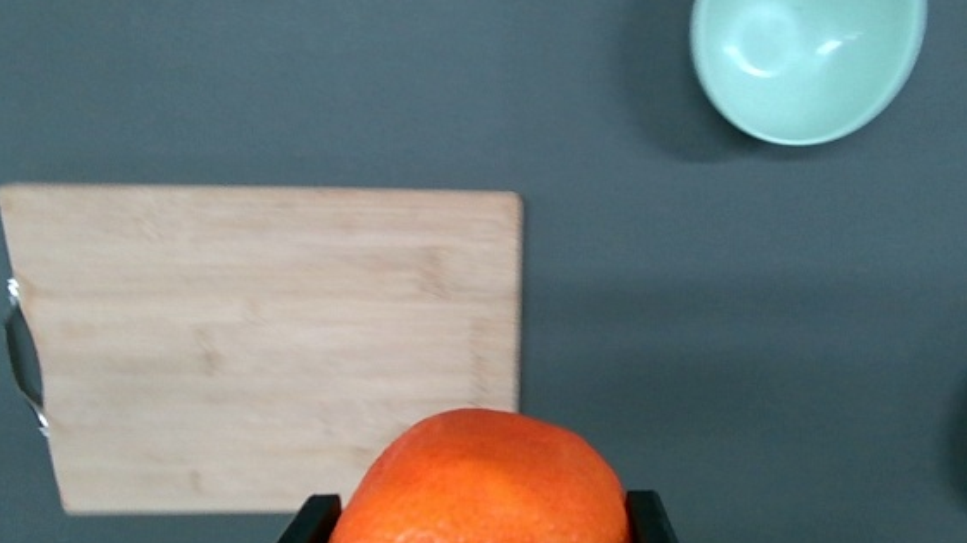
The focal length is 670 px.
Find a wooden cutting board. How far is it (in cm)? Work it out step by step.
Position in the image: (240, 342)
Edge pixels: (37, 349), (517, 349)
Apparent span = 517 - 37 = 480 px
True span ≈ 32.7 cm
Depth = focal length × true span / apparent span = 670 × 32.7 / 480 = 45.6 cm
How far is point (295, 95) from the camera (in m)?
0.424
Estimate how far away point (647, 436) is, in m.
0.510
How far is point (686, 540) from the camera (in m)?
0.540
